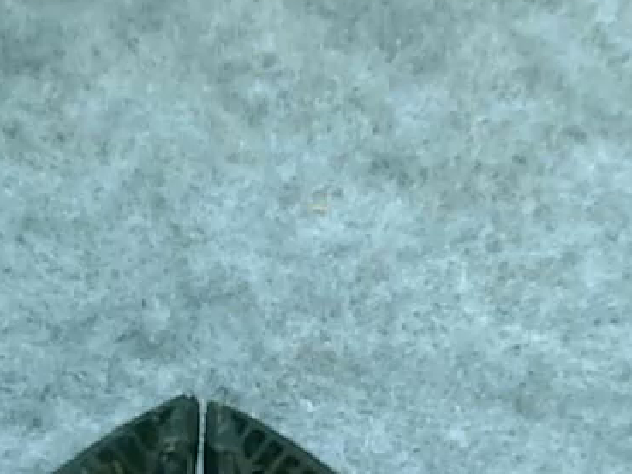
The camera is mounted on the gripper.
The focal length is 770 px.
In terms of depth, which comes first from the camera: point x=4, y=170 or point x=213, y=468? point x=213, y=468
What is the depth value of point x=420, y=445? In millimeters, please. 136 mm
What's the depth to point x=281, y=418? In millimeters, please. 134 mm
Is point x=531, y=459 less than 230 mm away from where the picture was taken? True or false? true
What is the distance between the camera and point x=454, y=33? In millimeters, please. 151 mm
